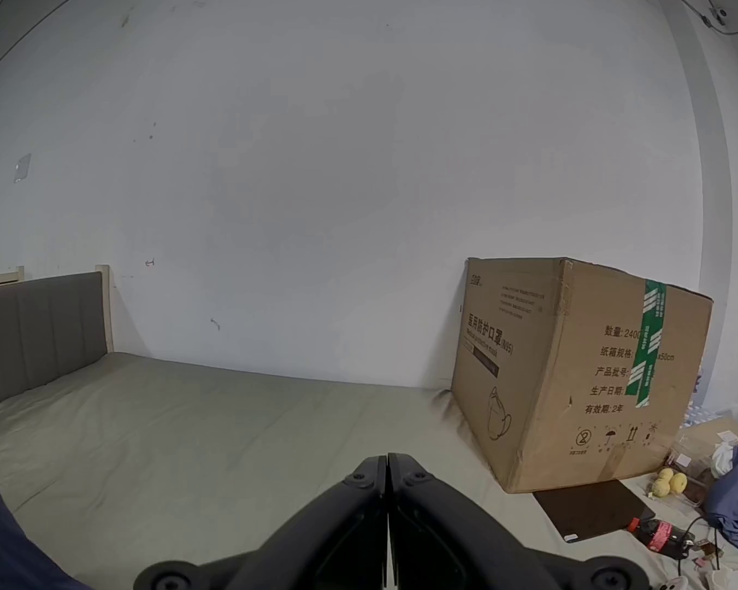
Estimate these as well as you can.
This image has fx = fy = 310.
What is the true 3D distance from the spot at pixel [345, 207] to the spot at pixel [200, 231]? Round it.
57 centimeters
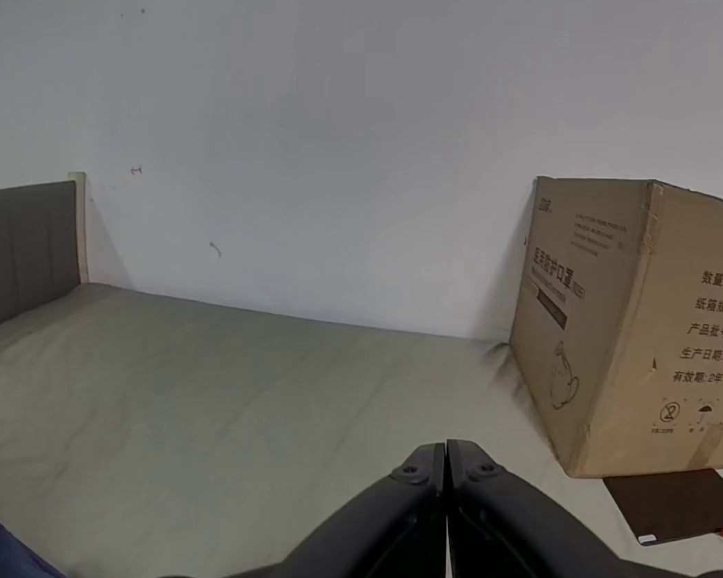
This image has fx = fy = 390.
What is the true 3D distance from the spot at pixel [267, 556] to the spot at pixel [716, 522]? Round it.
68 centimeters
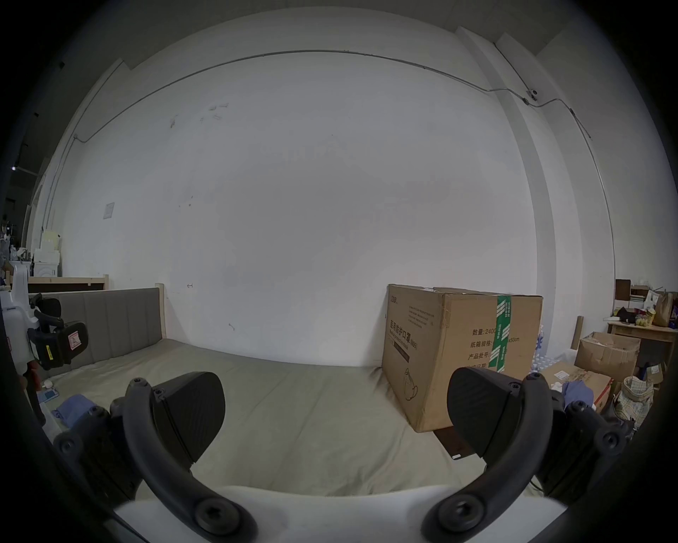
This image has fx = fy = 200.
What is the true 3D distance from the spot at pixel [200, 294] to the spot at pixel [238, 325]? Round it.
34 centimeters
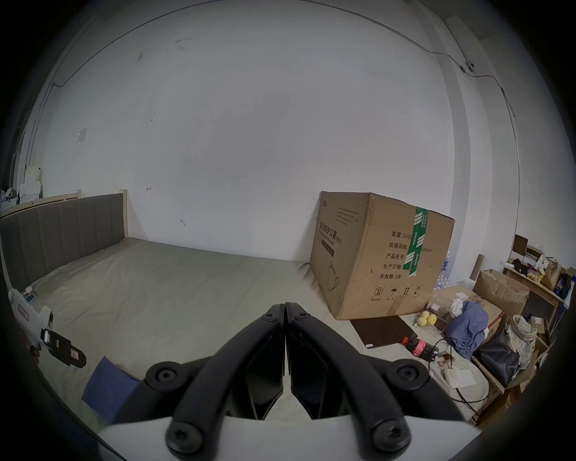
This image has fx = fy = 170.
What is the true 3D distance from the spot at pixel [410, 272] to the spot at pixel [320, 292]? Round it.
43 centimeters
